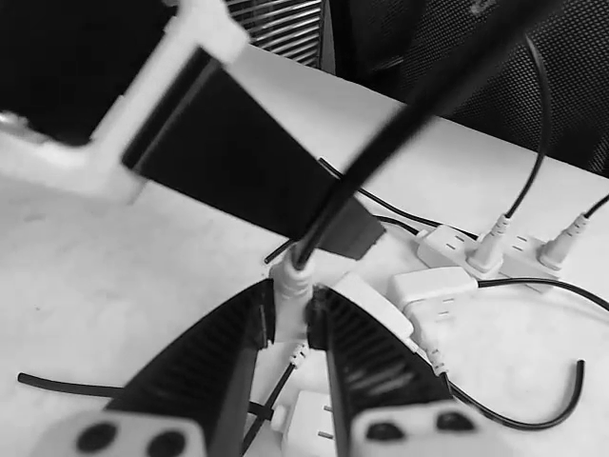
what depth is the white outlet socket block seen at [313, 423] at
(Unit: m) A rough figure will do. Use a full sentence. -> The distance between the lens and the white outlet socket block seen at [313, 423] is 0.20 m.
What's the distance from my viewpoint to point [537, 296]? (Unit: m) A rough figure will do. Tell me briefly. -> Measured from the camera, point [537, 296] is 0.28 m away.
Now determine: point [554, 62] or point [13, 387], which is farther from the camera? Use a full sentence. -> When point [554, 62] and point [13, 387] are compared by camera distance, the farther is point [554, 62].
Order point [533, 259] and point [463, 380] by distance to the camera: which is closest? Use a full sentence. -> From the camera's viewpoint, the closer of point [533, 259] and point [463, 380] is point [463, 380].
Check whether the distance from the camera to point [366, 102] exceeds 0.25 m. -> Yes
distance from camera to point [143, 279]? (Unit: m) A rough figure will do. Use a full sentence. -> By my estimate, point [143, 279] is 0.27 m from the camera.
